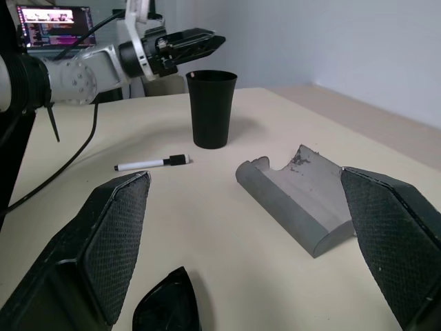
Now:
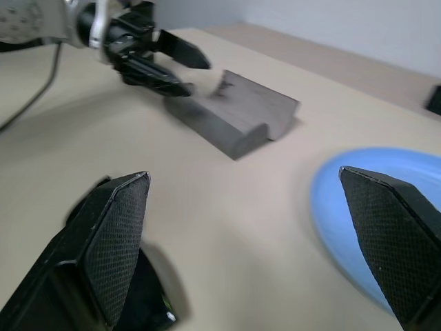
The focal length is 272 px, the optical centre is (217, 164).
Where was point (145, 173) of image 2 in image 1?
on the gripper
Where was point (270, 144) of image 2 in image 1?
[353, 240]
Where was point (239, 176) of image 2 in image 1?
[320, 279]
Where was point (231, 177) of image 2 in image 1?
[311, 279]
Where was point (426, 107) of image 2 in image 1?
out of view
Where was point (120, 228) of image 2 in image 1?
on the gripper
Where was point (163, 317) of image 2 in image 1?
out of view
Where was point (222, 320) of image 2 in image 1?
out of view
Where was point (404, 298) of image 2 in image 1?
on the gripper
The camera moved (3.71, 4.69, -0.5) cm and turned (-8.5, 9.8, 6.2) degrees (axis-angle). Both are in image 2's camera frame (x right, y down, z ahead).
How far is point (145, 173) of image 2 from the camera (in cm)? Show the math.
Same point in image 1: it moves with the camera, so can't triangulate
Estimated depth ≈ 10.0 cm
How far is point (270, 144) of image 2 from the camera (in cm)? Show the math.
Same point in image 1: (353, 240)
Lens distortion: small
With the camera's turn undone = (353, 240) rotated by (8.5, -9.8, -6.2) degrees = (301, 183)
Disparity in y = 183 - 144 = 39 px
Pixels from centre = 183 - 164 = 19 px
Depth = (focal length · move down - pixels from centre · move ahead) / disparity = (272 · 4.69 - 19 · (-0.5)) / 39 = (1275.68 - (-9.5)) / 39 = 1285.18 / 39 = 33.0 cm
